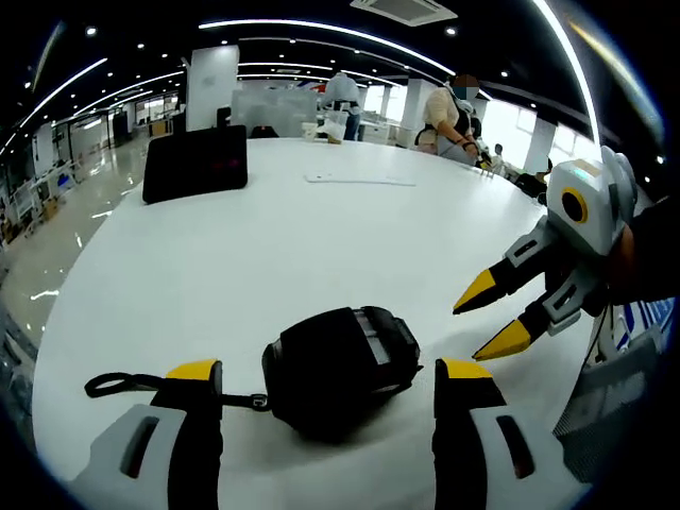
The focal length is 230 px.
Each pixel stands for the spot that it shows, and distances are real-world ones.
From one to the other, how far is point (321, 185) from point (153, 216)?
1.124 feet

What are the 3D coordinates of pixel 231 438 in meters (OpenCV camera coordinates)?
(-0.070, 0.122, 0.103)

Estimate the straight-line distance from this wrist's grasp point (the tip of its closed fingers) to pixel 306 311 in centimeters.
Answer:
9.5

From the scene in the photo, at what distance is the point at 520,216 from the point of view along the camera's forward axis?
62.3cm

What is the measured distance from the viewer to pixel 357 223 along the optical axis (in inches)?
13.81

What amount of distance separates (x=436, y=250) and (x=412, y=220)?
0.090 meters

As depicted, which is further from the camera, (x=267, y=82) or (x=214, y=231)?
(x=267, y=82)

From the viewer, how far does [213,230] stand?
0.937 feet

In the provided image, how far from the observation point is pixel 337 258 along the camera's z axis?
0.275 meters

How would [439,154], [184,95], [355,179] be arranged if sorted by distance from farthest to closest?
[184,95] → [439,154] → [355,179]

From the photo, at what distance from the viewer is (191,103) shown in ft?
9.113

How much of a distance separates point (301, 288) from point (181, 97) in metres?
5.145

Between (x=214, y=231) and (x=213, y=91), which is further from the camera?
(x=213, y=91)

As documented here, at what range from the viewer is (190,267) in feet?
0.733

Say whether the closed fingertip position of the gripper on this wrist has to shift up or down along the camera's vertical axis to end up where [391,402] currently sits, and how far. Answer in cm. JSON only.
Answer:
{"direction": "down", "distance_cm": 5.3}

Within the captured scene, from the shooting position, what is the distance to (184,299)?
18.8 cm

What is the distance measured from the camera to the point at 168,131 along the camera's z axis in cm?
329.9

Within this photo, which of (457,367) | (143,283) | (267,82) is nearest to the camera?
(457,367)

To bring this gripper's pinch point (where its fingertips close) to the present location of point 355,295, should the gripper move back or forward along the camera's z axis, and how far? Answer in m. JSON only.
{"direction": "forward", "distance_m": 0.115}

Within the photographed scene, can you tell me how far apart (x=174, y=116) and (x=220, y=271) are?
16.703 ft

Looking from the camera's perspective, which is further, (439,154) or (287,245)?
(439,154)

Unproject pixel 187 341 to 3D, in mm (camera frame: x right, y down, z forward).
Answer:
(-127, 72, 155)

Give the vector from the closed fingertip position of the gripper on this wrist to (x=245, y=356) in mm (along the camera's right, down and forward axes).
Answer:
(-74, 21, 43)

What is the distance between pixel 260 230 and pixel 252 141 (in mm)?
719

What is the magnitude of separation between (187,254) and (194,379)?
8.49 inches

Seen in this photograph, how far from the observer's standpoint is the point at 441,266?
294 mm

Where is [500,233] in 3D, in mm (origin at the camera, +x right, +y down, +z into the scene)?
(410, -60, 440)
